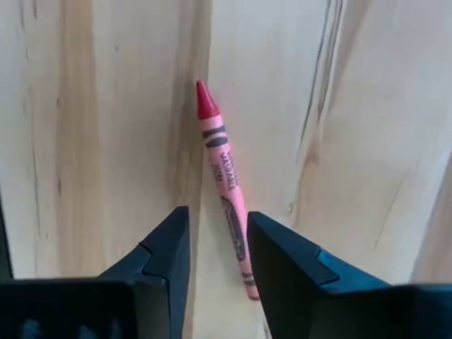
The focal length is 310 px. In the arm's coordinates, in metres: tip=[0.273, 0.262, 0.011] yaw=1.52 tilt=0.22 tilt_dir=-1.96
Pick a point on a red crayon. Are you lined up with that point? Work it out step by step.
Red crayon: pixel (224, 184)
Going straight down, the gripper lands at: (230, 207)
Gap right in the picture ≈ -0.003 m
Gap up in the picture ≈ 0.010 m
Picture right, in the arm's axes = (cos(yaw), sin(yaw)) = (cos(1.52), sin(1.52)) = (0.051, 0.999)
Picture up, in the arm's axes = (-sin(yaw), cos(yaw)) = (-0.999, 0.051)
Move = gap right * picture right + gap up * picture up = -0.003 * (0.051, 0.999) + 0.010 * (-0.999, 0.051) = (-0.010, -0.002) m
New position = tip + move = (0.273, 0.262) + (-0.010, -0.002) = (0.263, 0.260) m
Distance to move = sqrt((-0.010)^2 + (-0.002)^2) = 0.010 m
Lined up (within 0.02 m)? 0.010 < 0.02, so yes
